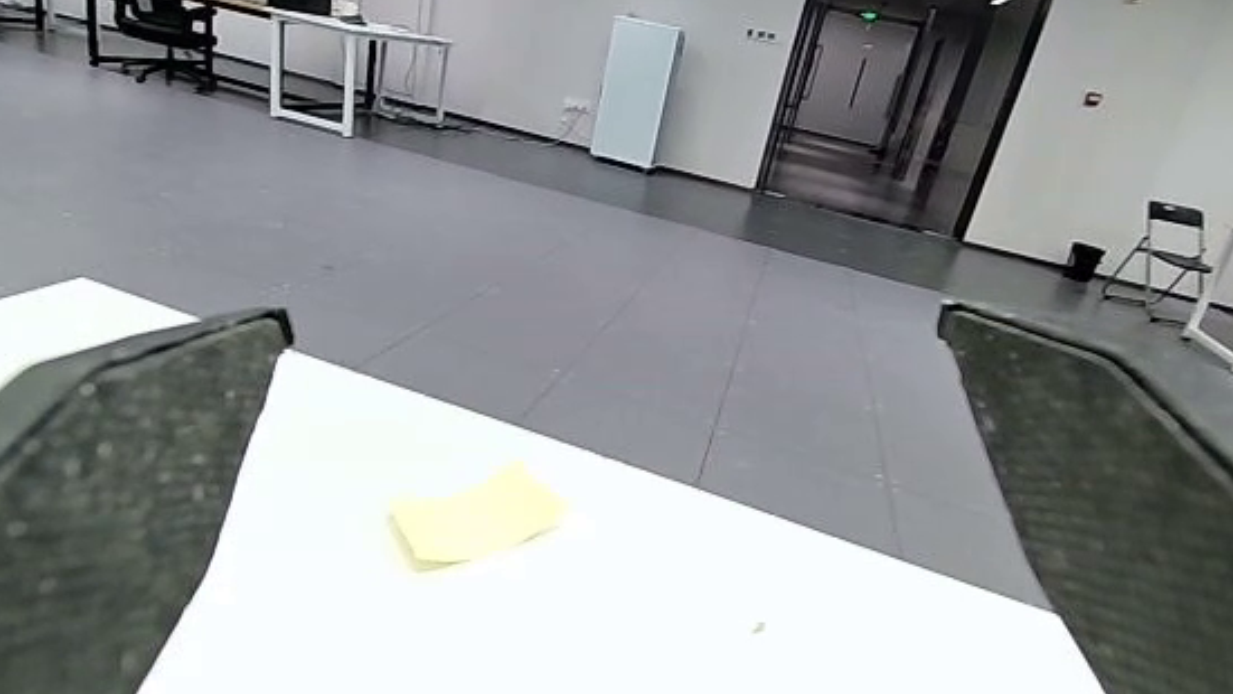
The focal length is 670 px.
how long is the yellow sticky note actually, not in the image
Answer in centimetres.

9.0

